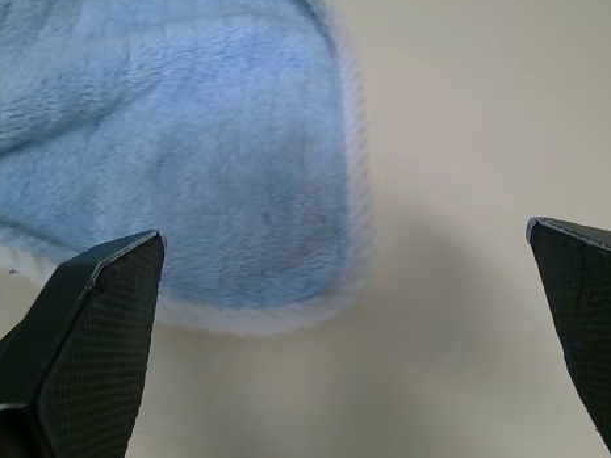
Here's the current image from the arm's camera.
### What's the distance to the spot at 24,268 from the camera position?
Approx. 13.5 cm

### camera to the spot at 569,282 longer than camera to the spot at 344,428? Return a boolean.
False

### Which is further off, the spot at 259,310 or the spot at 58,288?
The spot at 259,310

